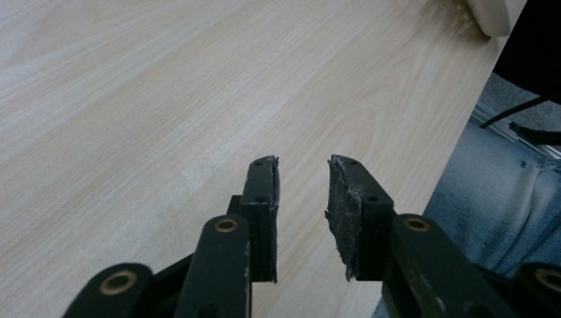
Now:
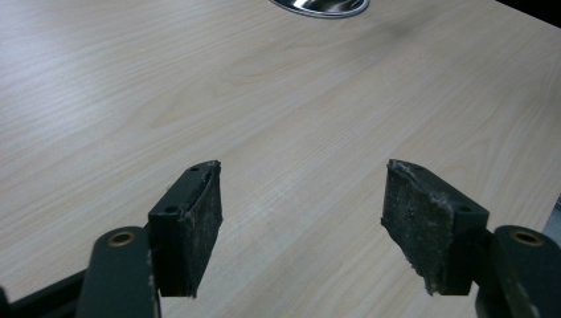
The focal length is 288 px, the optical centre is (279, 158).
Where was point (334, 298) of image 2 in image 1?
hidden
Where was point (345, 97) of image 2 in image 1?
[263, 15]
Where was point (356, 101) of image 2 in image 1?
[275, 19]
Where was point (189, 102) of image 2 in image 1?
[62, 29]
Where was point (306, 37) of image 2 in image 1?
out of view
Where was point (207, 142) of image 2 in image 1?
[89, 78]
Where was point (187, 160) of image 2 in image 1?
[64, 103]
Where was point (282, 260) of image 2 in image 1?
[191, 204]
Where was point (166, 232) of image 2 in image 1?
on the gripper
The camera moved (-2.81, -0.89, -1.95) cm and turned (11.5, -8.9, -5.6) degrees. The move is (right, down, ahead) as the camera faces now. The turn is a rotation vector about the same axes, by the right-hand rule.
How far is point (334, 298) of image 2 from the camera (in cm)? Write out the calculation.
Match in image 1: hidden, so can't triangulate
Estimated depth ≈ 15.6 cm
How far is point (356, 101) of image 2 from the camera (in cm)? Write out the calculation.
Match in image 1: (275, 19)
Lens distortion: small
Corrected for the turn = (275, 19) rotated by (-11.5, 8.9, 5.6) degrees = (329, 86)
Shift in x = 329 − 356 = -27 px
Pixels from centre = 329 − 279 = 50 px
Depth = (focal length × move right − pixels from centre × move ahead) / shift = (288 × (-2.81) − 50 × (-1.95)) / (-27) = (-809.28 − (-97.5)) / (-27) = -711.78 / (-27) = 26.4 cm
